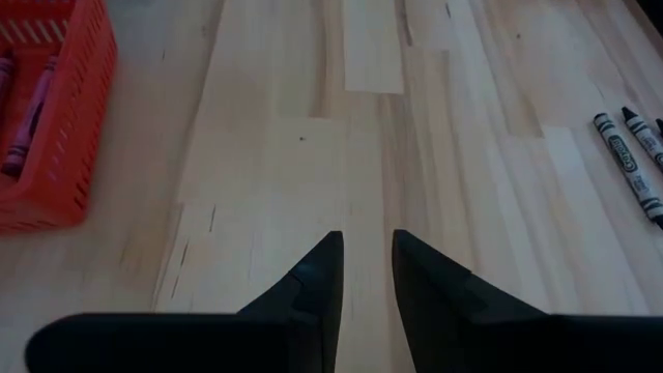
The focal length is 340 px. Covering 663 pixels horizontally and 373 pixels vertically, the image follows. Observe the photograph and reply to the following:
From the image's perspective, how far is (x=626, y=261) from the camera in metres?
0.191

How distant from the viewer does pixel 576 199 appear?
0.679 ft

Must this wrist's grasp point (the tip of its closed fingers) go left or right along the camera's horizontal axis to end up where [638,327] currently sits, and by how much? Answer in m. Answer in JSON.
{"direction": "right", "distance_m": 0.021}

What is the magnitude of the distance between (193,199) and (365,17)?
0.196 meters

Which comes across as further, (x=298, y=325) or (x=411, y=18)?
(x=411, y=18)

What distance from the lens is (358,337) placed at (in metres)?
0.156

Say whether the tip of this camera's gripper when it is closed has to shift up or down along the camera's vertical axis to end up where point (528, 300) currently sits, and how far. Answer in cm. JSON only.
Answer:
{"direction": "down", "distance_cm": 4.0}

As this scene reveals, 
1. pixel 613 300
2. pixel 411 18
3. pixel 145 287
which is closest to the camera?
pixel 145 287

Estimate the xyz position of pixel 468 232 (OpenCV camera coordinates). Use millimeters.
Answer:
(74, 25, 188)

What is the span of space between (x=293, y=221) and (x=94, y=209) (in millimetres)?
101

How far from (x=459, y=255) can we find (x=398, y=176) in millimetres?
56

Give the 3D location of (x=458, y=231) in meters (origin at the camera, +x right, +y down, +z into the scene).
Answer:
(0.068, 0.024, 0.187)

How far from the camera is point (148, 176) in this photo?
0.182 m

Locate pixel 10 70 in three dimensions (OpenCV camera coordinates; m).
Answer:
(-0.191, -0.069, 0.196)

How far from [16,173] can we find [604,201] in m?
0.331

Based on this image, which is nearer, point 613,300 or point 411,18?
point 613,300

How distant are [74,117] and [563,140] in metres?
0.289

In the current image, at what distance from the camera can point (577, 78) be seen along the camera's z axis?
26.3 cm

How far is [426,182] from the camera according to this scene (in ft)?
0.657

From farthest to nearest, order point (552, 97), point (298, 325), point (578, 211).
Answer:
point (552, 97) → point (578, 211) → point (298, 325)

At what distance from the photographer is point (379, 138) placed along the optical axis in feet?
0.695

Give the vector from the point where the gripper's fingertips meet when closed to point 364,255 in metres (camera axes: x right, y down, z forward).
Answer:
(0.004, 0.016, 0.066)

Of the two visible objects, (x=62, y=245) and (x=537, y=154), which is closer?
(x=62, y=245)

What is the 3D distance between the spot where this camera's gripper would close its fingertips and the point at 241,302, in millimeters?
80

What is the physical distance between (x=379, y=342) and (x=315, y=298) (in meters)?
0.108

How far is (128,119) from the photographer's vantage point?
19.8 centimetres

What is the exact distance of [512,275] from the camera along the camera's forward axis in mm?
179
